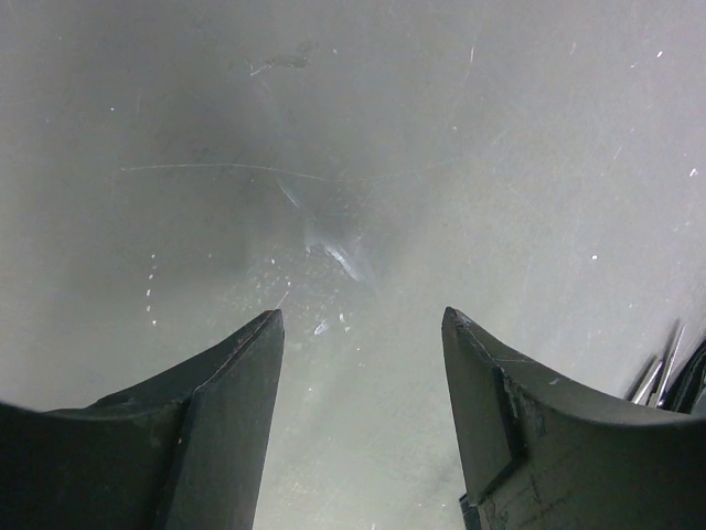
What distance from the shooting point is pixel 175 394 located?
0.078 meters

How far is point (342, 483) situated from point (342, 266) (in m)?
0.129

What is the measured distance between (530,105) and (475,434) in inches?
5.83

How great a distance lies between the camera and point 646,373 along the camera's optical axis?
326mm

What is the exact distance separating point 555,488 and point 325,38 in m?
0.143

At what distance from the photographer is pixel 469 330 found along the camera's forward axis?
0.396 feet

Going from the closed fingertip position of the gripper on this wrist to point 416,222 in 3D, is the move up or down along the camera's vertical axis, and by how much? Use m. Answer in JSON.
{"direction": "up", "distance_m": 0.038}

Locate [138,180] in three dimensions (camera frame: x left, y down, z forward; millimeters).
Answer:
(71, -27, 138)

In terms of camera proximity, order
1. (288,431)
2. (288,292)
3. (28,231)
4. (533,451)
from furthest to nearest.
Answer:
1. (288,431)
2. (288,292)
3. (28,231)
4. (533,451)

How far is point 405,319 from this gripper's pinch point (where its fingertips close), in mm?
62

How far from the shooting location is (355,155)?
165 millimetres

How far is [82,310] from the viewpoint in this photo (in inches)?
5.75

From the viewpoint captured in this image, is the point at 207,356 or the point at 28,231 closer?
the point at 207,356

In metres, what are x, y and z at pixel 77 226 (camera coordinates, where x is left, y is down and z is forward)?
(0.090, -0.012, 0.136)

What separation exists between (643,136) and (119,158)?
0.810 ft

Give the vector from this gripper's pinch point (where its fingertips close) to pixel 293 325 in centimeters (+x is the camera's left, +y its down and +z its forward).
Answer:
(2.8, 0.6, 3.4)

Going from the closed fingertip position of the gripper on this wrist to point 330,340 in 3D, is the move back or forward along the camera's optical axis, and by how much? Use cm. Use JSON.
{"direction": "forward", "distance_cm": 4.5}

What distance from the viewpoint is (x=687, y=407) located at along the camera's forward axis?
33.9 centimetres

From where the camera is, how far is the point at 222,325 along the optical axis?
0.556 feet

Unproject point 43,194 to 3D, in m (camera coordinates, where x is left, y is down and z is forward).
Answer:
(0.095, -0.021, 0.129)

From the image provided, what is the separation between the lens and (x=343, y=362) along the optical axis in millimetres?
202

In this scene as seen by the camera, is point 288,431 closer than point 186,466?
No

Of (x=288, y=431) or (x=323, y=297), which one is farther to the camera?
(x=288, y=431)

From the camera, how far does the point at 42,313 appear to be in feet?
0.463

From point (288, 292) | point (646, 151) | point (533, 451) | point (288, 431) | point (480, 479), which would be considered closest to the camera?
point (533, 451)

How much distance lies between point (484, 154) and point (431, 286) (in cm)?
6.5

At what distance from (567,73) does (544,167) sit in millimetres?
42
